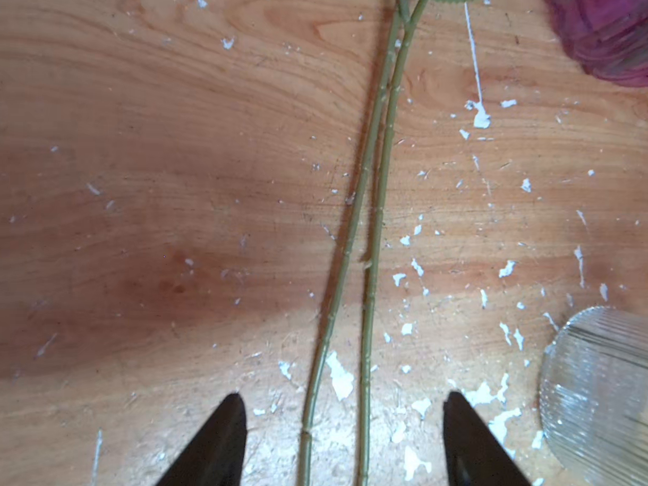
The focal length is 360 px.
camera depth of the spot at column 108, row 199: 13.7 cm
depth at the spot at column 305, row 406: 16.0 cm
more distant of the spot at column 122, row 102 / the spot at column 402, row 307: the spot at column 402, row 307
